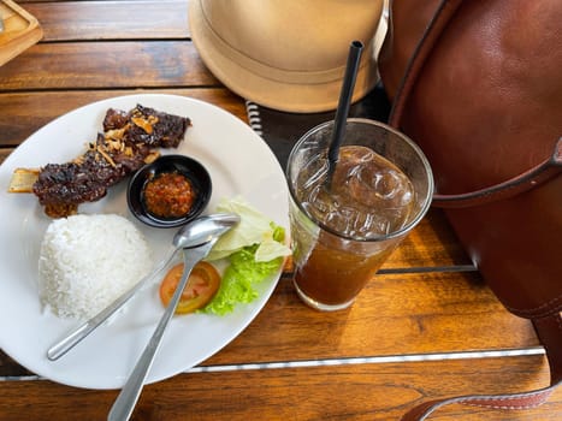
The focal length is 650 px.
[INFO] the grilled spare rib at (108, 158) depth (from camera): 56.9 cm
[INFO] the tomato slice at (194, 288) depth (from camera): 51.6 cm
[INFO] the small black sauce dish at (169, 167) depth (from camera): 58.7 cm
